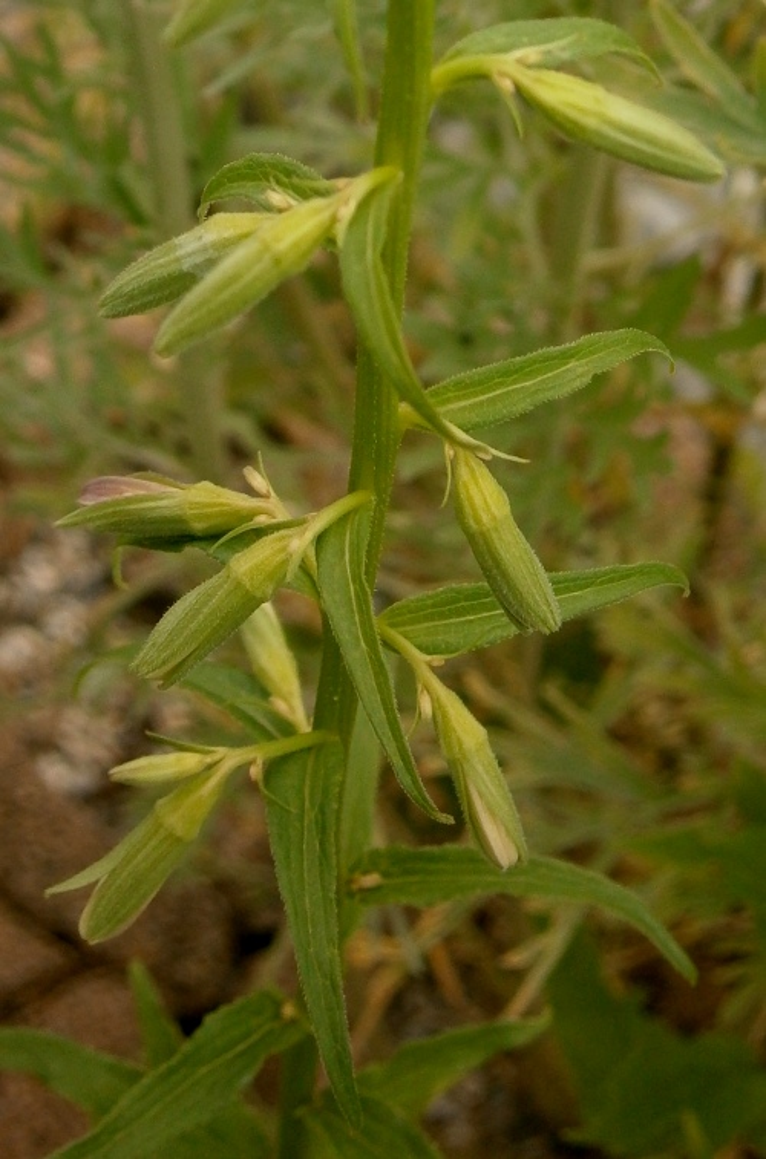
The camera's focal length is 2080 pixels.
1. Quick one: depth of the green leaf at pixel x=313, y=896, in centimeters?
20.9 cm
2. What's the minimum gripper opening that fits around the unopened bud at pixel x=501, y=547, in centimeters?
0.5 cm
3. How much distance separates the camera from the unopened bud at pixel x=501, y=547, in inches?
7.7 in
